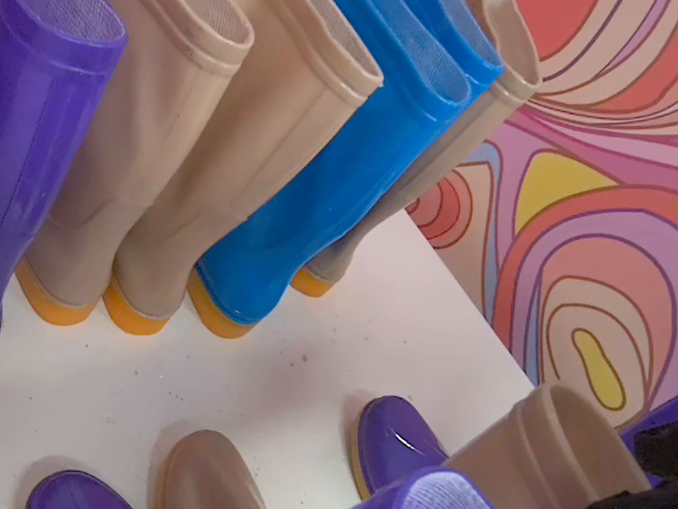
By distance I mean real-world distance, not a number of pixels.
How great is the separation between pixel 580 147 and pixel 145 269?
0.559m

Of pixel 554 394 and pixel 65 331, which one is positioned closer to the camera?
pixel 554 394

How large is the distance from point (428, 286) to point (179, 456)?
1.542ft

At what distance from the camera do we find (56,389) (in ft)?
1.393

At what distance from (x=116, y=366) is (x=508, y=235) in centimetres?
57.9

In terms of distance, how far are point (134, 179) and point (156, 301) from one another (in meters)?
0.145

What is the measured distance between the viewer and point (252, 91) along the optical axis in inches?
15.61

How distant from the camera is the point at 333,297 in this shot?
0.706m

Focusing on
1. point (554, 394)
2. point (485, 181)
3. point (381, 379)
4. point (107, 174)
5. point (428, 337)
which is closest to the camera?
point (554, 394)

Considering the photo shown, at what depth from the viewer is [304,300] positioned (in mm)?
674

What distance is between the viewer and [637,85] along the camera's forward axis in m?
0.804

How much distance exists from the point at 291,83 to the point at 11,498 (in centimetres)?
30.6

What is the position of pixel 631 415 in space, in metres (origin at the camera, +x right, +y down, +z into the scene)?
(0.314, 0.179, 0.819)

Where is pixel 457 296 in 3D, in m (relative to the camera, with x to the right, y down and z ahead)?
(0.135, 0.054, 0.850)

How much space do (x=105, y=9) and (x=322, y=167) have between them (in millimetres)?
230

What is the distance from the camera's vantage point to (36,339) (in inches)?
17.30

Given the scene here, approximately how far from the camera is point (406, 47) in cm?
43.0

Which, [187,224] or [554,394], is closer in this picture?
[554,394]

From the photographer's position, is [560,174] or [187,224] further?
[560,174]

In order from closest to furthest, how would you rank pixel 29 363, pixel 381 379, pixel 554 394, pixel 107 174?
pixel 554 394, pixel 107 174, pixel 29 363, pixel 381 379

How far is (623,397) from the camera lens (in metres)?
0.823

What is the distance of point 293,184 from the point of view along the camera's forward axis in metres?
0.486

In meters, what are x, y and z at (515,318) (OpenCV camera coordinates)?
(0.212, 0.085, 0.902)
